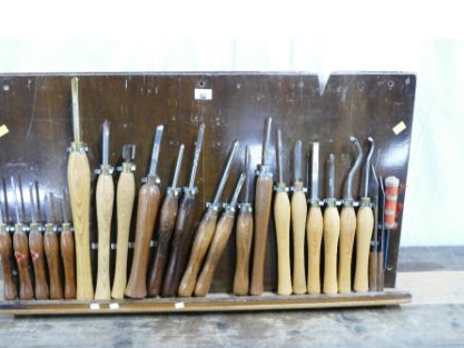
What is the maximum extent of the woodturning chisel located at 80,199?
53 cm.

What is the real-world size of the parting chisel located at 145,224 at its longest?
41 cm.

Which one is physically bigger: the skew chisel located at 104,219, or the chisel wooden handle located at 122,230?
The skew chisel.

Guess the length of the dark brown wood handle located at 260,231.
29 cm.

